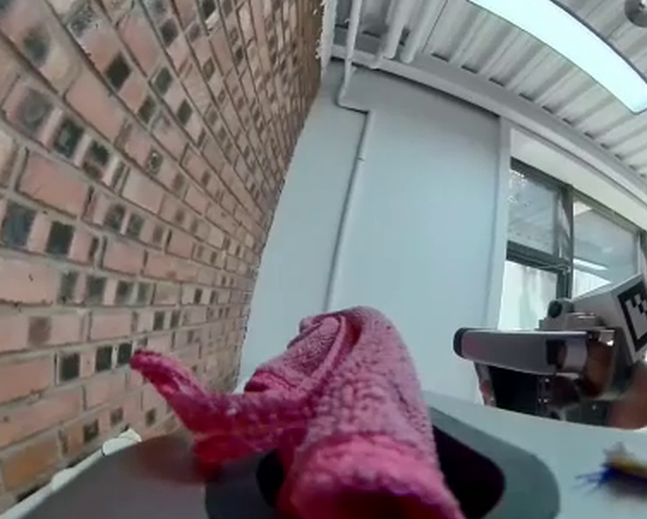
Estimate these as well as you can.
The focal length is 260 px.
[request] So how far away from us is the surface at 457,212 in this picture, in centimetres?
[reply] 139.3
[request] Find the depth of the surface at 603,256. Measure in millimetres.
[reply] 1690
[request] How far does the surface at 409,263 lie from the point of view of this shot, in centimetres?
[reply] 135.3
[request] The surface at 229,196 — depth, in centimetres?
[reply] 84.7
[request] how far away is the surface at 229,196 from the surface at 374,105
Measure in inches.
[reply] 47.6
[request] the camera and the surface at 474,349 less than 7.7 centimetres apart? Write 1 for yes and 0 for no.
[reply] 0
